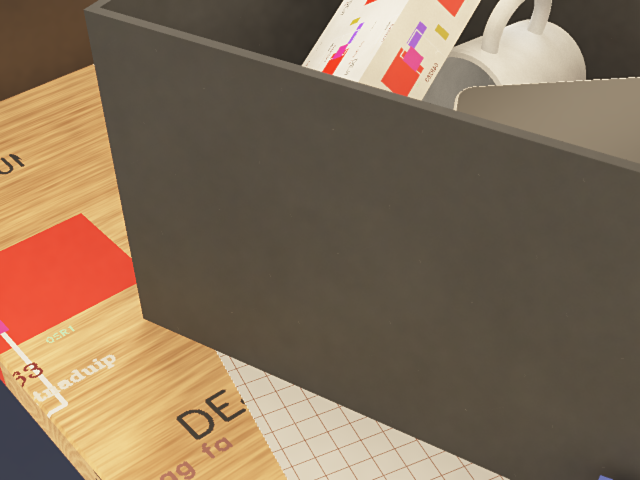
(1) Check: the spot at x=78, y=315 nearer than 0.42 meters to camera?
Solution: No
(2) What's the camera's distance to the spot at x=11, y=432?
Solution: 1.137 meters
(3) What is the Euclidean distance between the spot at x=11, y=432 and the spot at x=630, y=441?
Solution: 0.753 meters
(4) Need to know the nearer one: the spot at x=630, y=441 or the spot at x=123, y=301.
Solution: The spot at x=630, y=441
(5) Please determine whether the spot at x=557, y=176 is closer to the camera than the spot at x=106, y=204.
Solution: Yes
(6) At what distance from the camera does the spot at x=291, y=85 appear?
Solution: 0.540 meters
